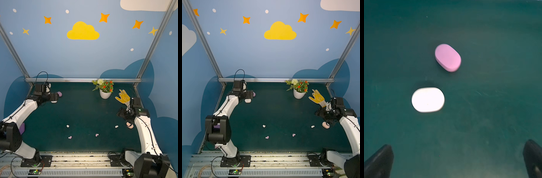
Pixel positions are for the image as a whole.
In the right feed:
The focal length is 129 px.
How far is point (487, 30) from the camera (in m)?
0.332
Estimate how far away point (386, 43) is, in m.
0.293
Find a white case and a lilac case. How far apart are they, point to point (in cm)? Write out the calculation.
White case: at (427, 99), depth: about 24.2 cm
Lilac case: at (448, 57), depth: about 27.0 cm
Offset in the image plane: about 8.4 cm
Depth offset = 27.0 - 24.2 = 2.8 cm
Straight-line distance = sqrt(offset in the image plane^2 + depth offset^2) = sqrt(8.4^2 + 2.8^2) = 8.9 cm
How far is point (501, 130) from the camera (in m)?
0.267
